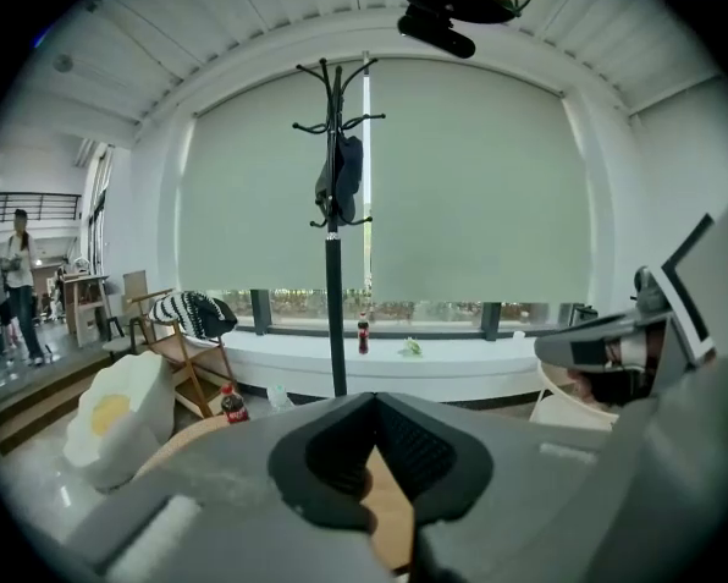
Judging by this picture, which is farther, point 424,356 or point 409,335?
point 409,335

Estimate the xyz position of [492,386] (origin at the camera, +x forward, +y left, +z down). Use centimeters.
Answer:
(85.5, -74.7, 55.0)

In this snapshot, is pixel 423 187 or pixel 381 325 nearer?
pixel 423 187

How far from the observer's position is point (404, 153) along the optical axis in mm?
922

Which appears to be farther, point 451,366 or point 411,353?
point 411,353

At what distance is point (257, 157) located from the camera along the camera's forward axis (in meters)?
1.02

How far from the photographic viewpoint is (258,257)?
1.12 metres

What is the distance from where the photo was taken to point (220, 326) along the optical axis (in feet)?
2.76

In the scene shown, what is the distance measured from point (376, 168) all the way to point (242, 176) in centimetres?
94.6

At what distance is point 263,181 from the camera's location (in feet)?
3.42

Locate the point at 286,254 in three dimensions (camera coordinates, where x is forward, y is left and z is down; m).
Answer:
(1.094, 0.485, -0.231)

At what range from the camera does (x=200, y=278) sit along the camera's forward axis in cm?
122.4

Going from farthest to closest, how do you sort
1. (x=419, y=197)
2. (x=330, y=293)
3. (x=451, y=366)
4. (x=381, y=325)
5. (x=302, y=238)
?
(x=381, y=325) → (x=302, y=238) → (x=419, y=197) → (x=451, y=366) → (x=330, y=293)

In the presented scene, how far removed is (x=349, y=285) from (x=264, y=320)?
0.74 m

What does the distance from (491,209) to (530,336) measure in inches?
36.74

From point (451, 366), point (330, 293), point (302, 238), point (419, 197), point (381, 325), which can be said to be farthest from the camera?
point (381, 325)

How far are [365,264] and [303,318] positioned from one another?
2.115 ft

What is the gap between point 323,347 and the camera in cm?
108.1

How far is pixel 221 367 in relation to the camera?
1.02 meters

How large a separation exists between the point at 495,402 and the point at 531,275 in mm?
829

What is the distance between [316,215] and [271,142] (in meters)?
0.68

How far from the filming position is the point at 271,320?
135.0cm

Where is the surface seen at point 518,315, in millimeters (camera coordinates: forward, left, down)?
(1100, -1132, 172)
